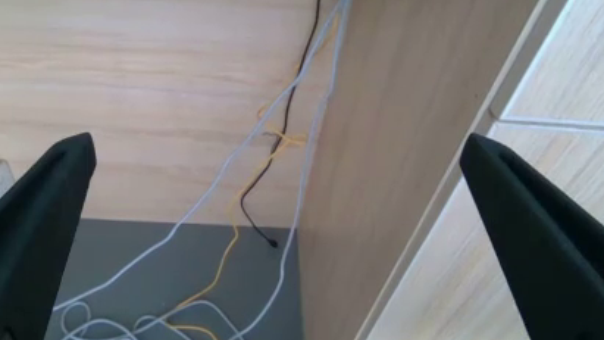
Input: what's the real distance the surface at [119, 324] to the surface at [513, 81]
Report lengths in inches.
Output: About 37.4 in, straight-line.
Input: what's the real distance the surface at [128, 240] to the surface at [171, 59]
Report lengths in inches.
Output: About 19.6 in, straight-line.
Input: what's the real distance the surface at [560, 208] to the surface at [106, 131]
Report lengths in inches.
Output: About 40.0 in, straight-line.
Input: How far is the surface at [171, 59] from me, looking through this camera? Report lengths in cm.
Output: Around 89.8 cm.
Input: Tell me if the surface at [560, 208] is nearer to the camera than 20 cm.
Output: Yep.
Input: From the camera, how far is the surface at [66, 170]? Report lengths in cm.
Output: It's about 10.7 cm away.
